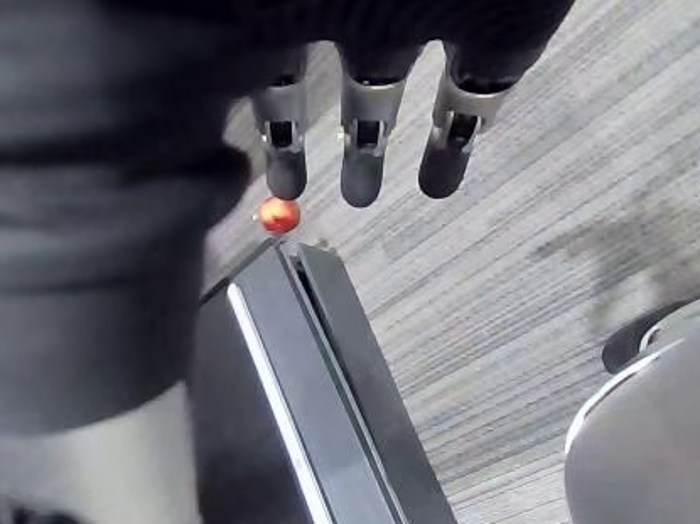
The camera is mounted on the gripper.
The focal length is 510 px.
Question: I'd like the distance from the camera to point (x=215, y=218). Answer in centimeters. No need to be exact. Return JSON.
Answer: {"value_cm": 6}

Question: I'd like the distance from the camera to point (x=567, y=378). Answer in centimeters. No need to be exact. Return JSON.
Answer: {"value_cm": 59}

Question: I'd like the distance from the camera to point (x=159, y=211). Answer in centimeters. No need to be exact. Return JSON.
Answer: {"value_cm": 5}

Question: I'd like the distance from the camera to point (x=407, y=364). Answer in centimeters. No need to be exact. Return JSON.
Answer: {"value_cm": 69}

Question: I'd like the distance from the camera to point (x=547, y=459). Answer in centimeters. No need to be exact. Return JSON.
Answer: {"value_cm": 59}

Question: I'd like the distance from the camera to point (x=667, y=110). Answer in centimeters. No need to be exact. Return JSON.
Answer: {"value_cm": 58}

